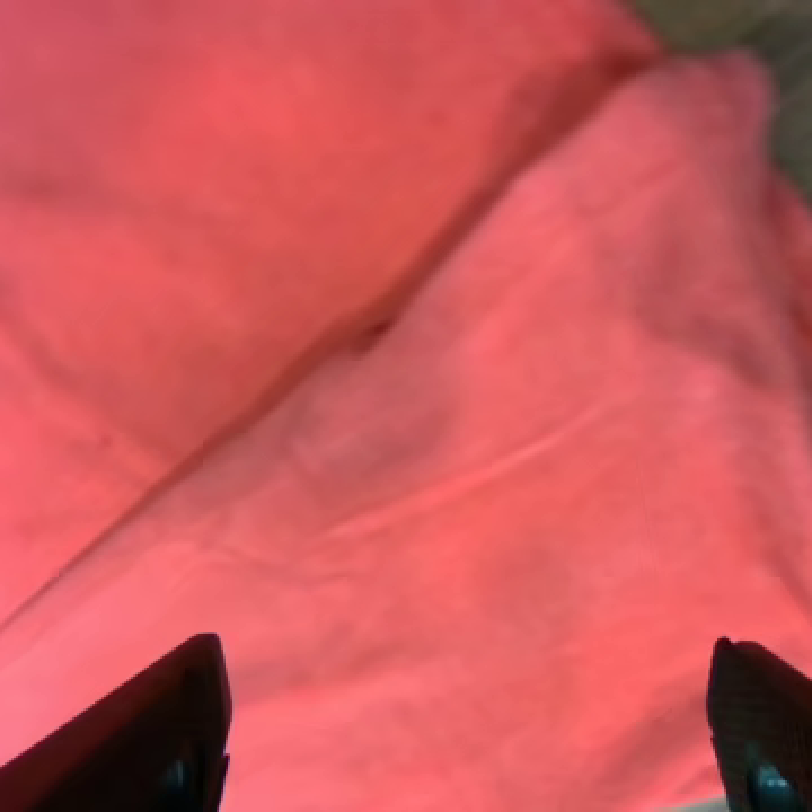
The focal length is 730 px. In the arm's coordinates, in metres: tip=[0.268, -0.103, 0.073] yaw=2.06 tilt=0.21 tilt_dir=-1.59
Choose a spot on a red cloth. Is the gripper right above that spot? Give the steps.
Red cloth: at (643, 454)
Spot straight below the gripper: (553, 440)
Gap right in the image ≈ 0.022 m
Gap up in the image ≈ -0.001 m
Image right, in the arm's axes = (cos(yaw), sin(yaw)) = (cos(2.06), sin(2.06)) = (-0.470, 0.883)
Image up, in the arm's axes = (-sin(yaw), cos(yaw)) = (-0.883, -0.470)
Move = gap right × image right + gap up × image up = 0.022 × (-0.470, 0.883) + (-0.001) × (-0.883, -0.470) = (-0.009, 0.020) m
Goal = tip + move = (0.268, -0.103) + (-0.009, 0.020) = (0.259, -0.083) m
Distance to move = √((-0.009)² + 0.020²) = 0.022 m
Lined up (within 0.02 m)? 0.022 ≥ 0.02, so no
